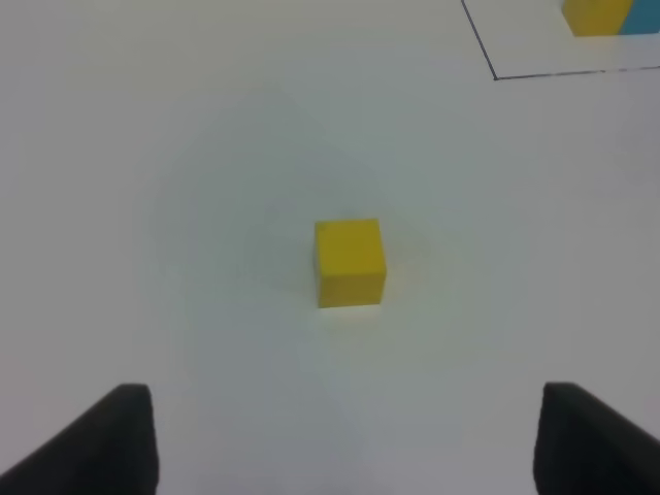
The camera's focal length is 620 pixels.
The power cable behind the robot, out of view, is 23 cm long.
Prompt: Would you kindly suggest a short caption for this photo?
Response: Gripper above blocks on a pale tabletop

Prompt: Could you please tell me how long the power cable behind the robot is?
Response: The power cable is 23 cm long.

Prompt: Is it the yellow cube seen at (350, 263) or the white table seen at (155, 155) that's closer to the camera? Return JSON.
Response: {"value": "yellow cube"}

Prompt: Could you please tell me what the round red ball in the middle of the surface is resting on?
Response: It's a yellow block, resting on a pale surface.

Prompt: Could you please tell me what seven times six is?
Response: Forty-two

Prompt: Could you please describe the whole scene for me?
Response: The view looks down on a pale, smooth surface with a yellow block near the middle. At the top right, part of another yellow block and a blue one sit next to each other, beside thin dark lines on the surface. Two dark gripper fingers show at the bottom corners.

